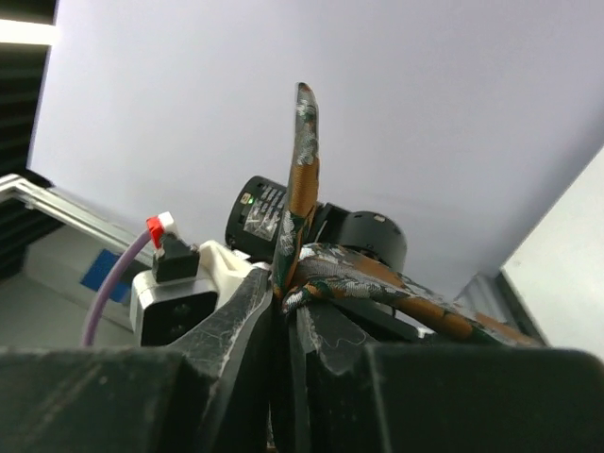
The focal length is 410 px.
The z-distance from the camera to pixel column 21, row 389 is 3.0 cm.
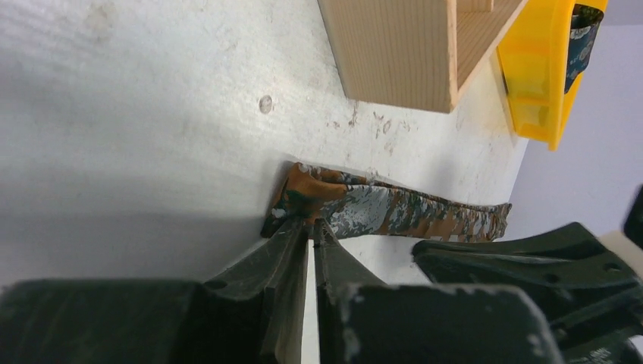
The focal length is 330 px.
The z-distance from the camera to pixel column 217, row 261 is 12.9 cm.
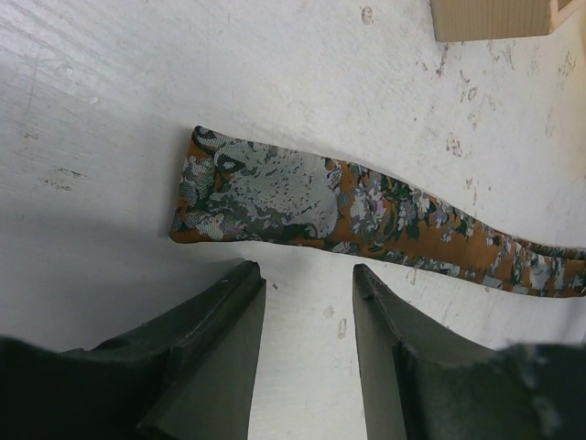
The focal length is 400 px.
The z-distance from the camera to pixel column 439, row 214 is 21.8 cm.
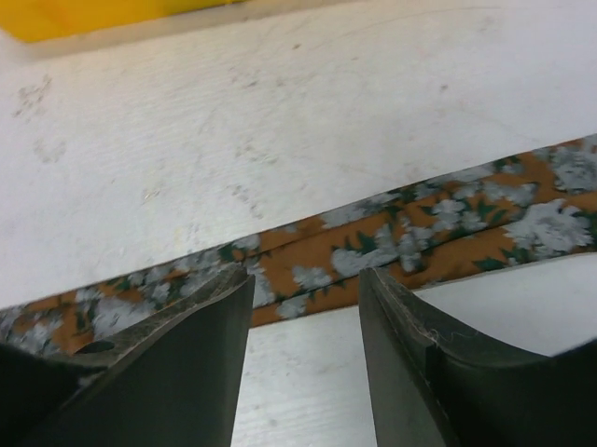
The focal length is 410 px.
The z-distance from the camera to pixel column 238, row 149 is 27.9 cm.
